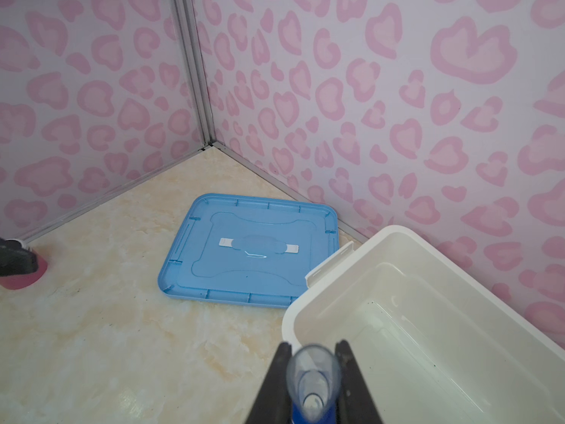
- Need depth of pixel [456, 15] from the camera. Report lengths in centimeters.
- 29.8 centimeters
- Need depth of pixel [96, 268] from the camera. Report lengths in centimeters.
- 52.2 centimeters
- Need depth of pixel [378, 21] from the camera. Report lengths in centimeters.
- 36.3 centimeters
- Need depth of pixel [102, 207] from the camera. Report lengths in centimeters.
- 62.1 centimeters
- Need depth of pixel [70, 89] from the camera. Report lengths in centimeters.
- 56.2 centimeters
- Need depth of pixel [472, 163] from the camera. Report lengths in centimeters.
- 36.2 centimeters
